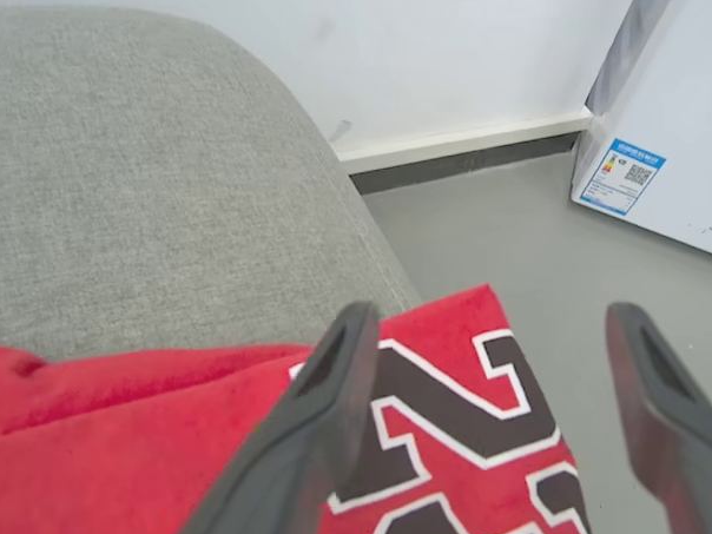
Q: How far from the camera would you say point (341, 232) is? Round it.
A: around 26 cm
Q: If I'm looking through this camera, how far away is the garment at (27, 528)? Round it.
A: around 14 cm
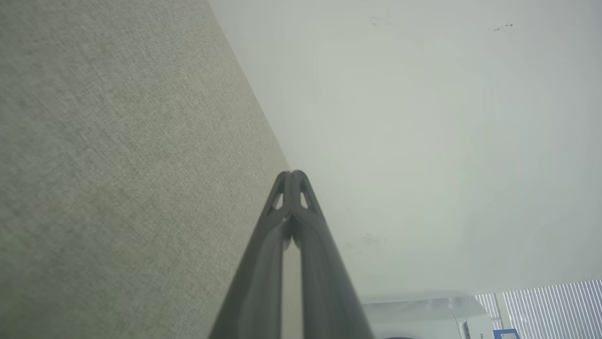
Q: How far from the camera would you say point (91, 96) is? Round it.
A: around 14 cm
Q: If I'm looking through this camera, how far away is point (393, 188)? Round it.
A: around 76 cm
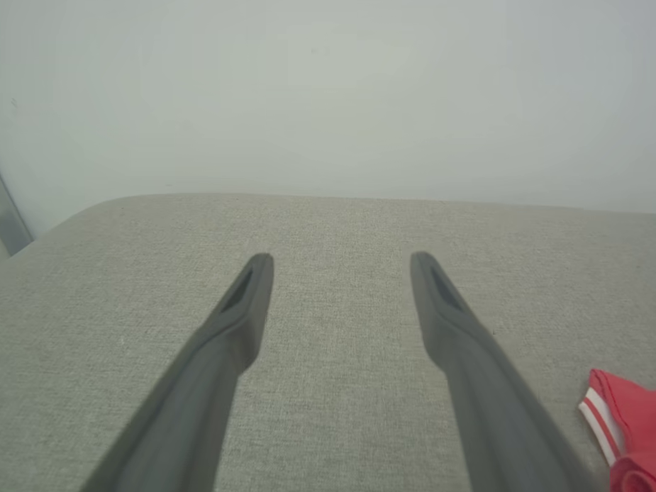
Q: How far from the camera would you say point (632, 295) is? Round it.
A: around 27 cm
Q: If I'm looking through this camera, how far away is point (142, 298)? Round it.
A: around 29 cm
